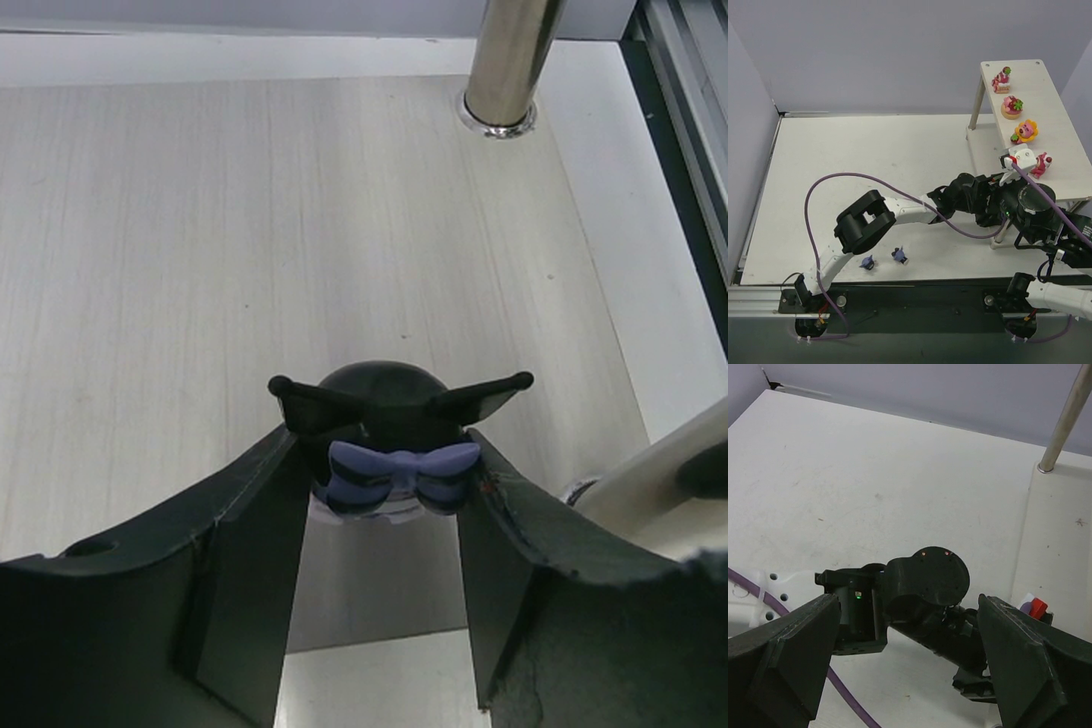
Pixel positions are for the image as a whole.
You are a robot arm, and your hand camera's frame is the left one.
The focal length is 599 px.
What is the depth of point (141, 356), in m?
0.174
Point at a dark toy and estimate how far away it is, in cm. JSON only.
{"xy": [393, 455], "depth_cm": 11.6}
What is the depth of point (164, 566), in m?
0.063
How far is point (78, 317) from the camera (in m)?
0.177
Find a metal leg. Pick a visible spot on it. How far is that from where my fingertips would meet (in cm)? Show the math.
Where the fingertips would meet: at (381, 440), depth ≈ 14.9 cm
Metal leg: at (508, 61), depth ≈ 19.9 cm
Ahead = object depth - fingertip depth = 19.9 - 14.9 = 5.0 cm
Right of the fingertips ≈ 4.1 cm
Down from the fingertips ≈ -12.1 cm
Straight-line distance = √(ahead² + right² + down²) = √(5.0² + 4.1² + (-12.1)²) = 13.7 cm
